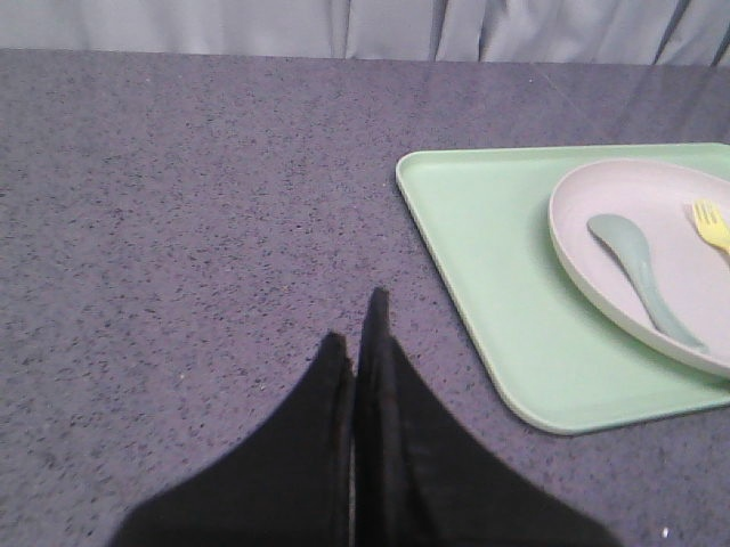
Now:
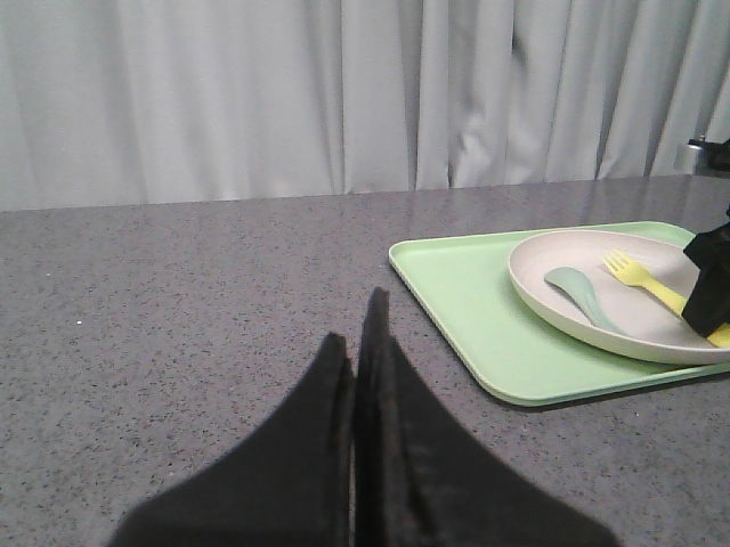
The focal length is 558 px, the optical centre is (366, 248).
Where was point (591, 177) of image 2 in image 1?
[650, 61]
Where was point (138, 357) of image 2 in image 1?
[58, 314]
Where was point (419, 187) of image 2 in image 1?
[440, 57]
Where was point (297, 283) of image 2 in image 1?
[276, 203]
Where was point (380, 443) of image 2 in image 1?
on the gripper
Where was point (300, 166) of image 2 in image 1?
[291, 17]
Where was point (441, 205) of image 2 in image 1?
[466, 89]
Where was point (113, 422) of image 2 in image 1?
[16, 427]
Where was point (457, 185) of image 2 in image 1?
[489, 58]
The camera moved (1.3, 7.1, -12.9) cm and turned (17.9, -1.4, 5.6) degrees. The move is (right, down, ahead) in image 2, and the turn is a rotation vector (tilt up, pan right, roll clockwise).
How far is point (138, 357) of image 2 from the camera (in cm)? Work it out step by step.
In image 1: (58, 314)
Lens distortion: small
Without the rotation = (58, 314) rotated by (-17.9, 1.4, -5.6) degrees = (63, 535)
Parallax in y = 535 − 357 = 178 px
Pixels from centre = 535 − 248 = 287 px
Depth = (focal length × move down − pixels from centre × move ahead) / parallax = (558 × 7.1 − 287 × (-12.9)) / 178 = (3961.8 − (-3702.3)) / 178 = 7664.1 / 178 = 43.1 cm
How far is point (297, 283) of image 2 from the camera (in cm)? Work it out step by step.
In image 1: (276, 203)
Lens distortion: small
Without the rotation = (276, 203) rotated by (-17.9, 1.4, -5.6) degrees = (292, 388)
Parallax in y = 388 − 283 = 105 px
Pixels from centre = 388 − 248 = 140 px
Depth = (focal length × move down − pixels from centre × move ahead) / parallax = (558 × 7.1 − 140 × (-12.9)) / 105 = (3961.8 − (-1806)) / 105 = 5767.8 / 105 = 54.9 cm
